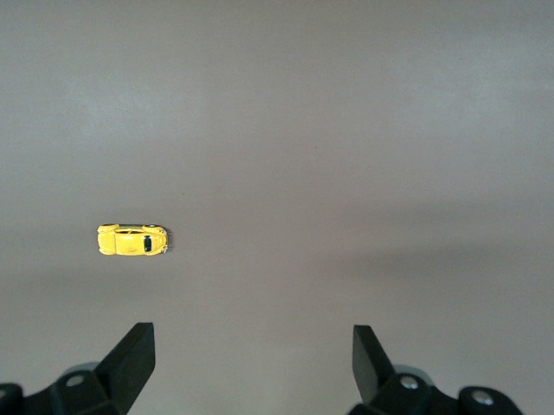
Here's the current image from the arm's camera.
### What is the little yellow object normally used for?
It's a toy car, normally used for play or display.

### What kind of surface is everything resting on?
A plain, smooth grey surface.

### At what distance from the camera does the surface at column 417, row 380 appear? Tell me briefly.
About 11 cm from the camera.

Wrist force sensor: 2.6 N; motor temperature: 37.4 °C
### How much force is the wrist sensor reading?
The wrist force sensor reads 2.6 N.

### Measure how far the surface at column 212, row 337 and the car at column 133, row 240 are from each other. Tell me briefly.
Around 21 cm, point to point.

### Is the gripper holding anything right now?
No, it's empty.

